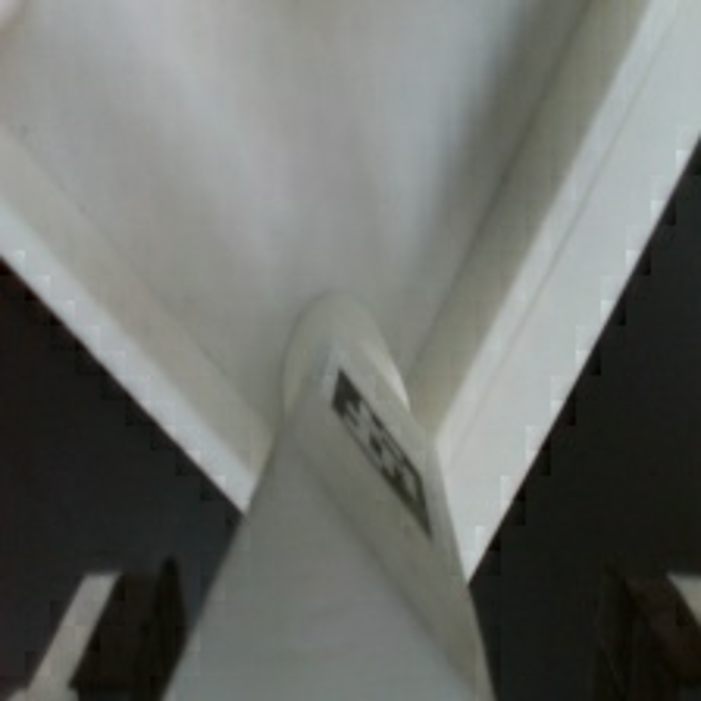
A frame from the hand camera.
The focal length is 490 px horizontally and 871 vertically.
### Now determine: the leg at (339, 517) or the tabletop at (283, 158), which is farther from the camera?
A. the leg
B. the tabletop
B

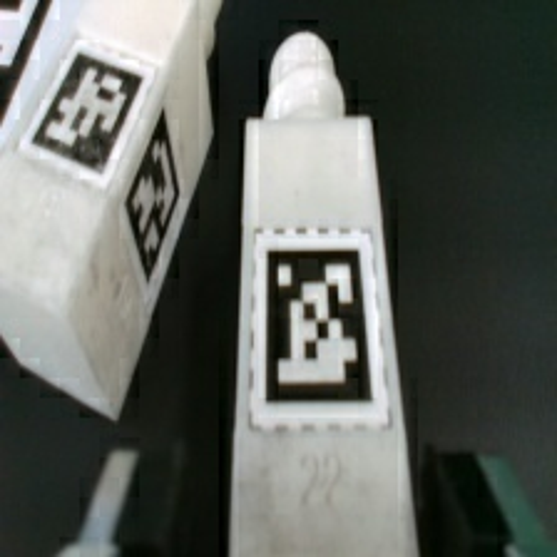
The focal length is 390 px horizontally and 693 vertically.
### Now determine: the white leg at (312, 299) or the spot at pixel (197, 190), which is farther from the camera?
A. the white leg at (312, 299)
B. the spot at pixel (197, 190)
B

